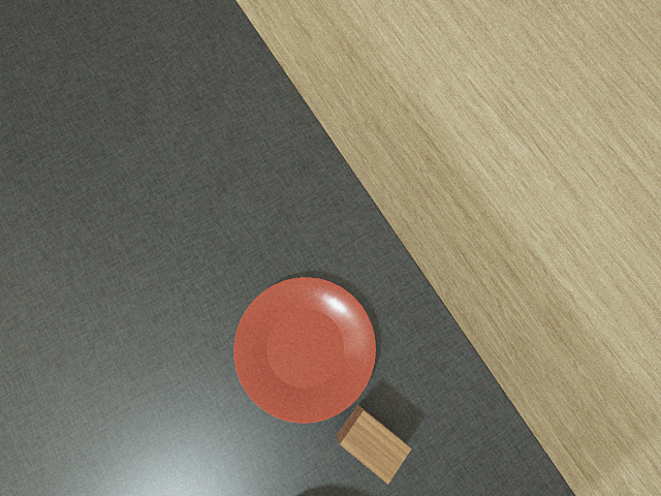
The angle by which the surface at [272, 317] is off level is 28°.
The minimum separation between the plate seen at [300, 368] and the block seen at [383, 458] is 0.7 cm.
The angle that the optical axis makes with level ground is 75°.
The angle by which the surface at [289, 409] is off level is 21°.
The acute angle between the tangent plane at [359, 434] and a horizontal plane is 0°.
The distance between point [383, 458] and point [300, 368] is 11.6 cm.
